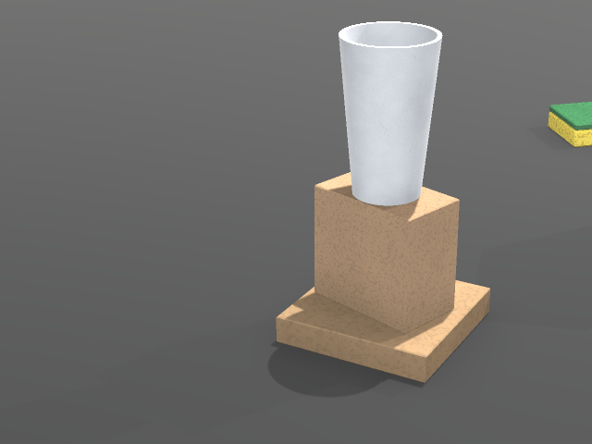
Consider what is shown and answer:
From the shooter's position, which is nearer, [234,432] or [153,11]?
[234,432]

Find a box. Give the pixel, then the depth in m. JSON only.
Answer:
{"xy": [386, 254], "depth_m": 0.788}

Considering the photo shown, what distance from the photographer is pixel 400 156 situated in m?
0.770

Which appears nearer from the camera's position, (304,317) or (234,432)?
(234,432)

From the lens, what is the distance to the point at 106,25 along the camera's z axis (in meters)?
1.646

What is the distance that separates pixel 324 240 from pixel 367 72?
0.139 meters

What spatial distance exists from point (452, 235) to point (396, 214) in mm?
52

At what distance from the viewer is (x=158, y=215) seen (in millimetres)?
1035

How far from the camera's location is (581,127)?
117.5 centimetres

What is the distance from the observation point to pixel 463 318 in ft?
2.694

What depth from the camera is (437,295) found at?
0.811 metres

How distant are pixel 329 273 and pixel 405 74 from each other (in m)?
0.165

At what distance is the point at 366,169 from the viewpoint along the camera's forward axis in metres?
0.778

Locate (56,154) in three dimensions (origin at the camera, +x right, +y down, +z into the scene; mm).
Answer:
(-237, -67, 1179)

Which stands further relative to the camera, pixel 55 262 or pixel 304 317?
pixel 55 262

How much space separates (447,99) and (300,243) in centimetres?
41.6

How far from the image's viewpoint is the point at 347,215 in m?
0.805

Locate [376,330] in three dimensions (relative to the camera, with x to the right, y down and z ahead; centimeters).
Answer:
(5.4, 7.3, 80.2)
